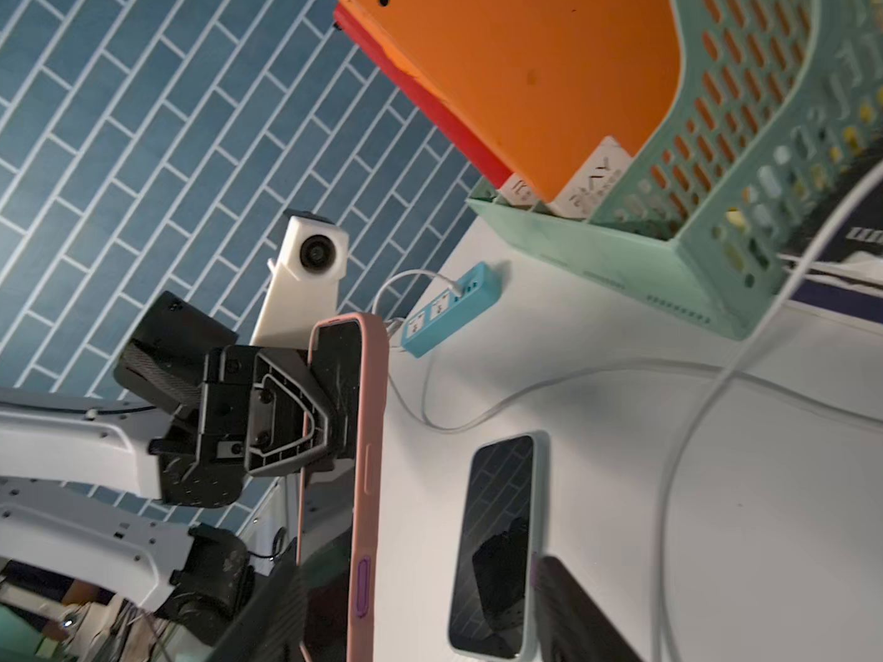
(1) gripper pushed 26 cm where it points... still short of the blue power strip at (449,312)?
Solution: Yes
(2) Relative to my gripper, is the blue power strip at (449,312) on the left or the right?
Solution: right
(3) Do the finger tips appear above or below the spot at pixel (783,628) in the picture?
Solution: Above
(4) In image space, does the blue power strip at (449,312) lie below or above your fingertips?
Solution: Above
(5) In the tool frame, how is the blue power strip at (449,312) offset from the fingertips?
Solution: Right by 5.2 cm, down by 12.8 cm, forward by 42.0 cm
